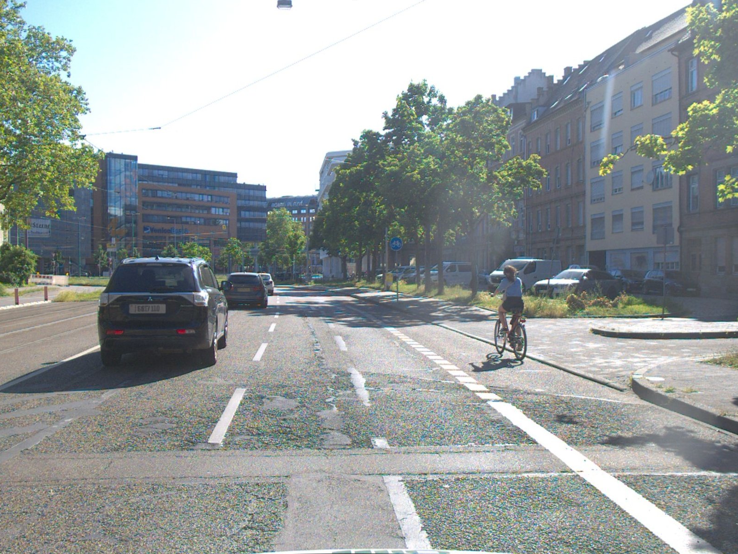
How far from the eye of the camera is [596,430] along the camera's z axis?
25.5 ft

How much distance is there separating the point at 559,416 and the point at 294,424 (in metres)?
3.03

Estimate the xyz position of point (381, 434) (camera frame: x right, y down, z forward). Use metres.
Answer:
(0.12, 1.47, 7.31)

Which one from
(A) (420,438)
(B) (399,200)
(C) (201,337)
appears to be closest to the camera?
(A) (420,438)

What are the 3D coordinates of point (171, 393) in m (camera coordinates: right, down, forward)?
(-2.51, 1.41, 9.40)

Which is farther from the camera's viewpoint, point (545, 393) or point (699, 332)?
point (699, 332)

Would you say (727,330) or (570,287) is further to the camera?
(570,287)

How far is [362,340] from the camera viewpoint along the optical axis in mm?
16607

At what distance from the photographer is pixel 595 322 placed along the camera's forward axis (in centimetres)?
2172

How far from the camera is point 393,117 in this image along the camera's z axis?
42.7m

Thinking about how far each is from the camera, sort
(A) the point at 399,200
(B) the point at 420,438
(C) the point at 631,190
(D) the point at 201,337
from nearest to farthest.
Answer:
1. (B) the point at 420,438
2. (D) the point at 201,337
3. (A) the point at 399,200
4. (C) the point at 631,190

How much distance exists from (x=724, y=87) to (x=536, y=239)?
62175 mm

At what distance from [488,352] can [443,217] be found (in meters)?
21.4

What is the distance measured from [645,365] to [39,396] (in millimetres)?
9200

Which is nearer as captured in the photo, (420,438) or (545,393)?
(420,438)

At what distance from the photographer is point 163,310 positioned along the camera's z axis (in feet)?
34.9

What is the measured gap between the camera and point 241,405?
28.3ft

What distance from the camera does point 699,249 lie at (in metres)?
46.0

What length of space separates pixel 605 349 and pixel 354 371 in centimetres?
624

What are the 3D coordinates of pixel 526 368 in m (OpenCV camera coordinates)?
(2.61, 1.44, 12.39)

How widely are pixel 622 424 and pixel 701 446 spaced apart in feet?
3.47

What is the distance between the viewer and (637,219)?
5302 centimetres

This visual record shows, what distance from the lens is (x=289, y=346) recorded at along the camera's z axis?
596 inches
